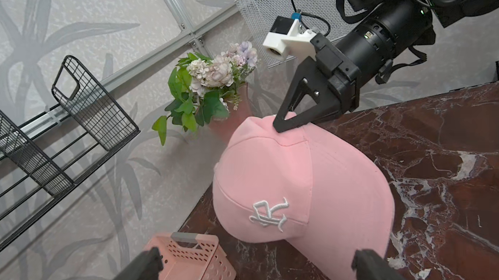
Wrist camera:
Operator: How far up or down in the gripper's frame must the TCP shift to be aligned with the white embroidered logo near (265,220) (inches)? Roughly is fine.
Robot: Down 4in.
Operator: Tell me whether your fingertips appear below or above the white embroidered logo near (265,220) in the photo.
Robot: Below.
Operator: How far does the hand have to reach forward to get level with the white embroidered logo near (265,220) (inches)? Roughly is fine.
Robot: 4in.
